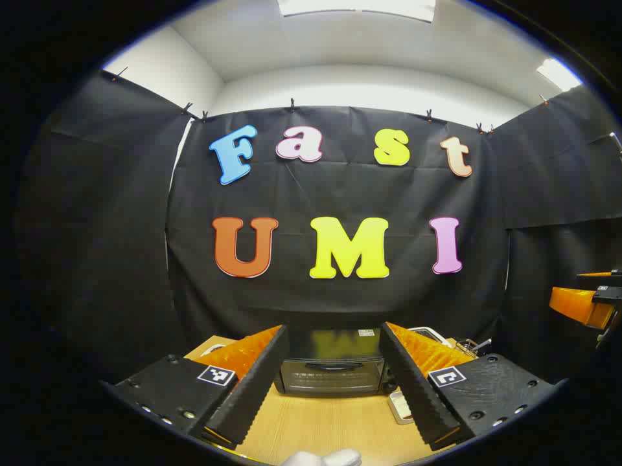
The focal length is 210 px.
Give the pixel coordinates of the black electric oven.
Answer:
(332, 376)

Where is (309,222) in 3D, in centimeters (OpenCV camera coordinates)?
(-0.7, -5.0, 85.2)

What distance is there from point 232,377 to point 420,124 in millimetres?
1244

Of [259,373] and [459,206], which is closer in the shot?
[259,373]

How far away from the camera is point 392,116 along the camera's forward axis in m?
0.88

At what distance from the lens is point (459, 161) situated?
0.80 meters

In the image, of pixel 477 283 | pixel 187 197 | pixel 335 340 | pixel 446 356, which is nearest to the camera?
pixel 446 356

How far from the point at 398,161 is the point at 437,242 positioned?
18.20 inches

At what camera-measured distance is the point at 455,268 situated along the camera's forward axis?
0.76 m

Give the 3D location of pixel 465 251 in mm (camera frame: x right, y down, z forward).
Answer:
(706, 94, 756)

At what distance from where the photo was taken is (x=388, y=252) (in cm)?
80.9

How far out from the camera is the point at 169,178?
2.739 ft

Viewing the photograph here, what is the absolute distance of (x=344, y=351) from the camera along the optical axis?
43.7cm

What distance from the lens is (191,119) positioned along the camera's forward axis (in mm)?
937

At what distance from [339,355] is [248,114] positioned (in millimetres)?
1280

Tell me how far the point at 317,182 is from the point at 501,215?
3.101 feet

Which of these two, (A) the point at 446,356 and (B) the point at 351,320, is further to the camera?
(B) the point at 351,320

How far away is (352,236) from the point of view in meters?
0.84
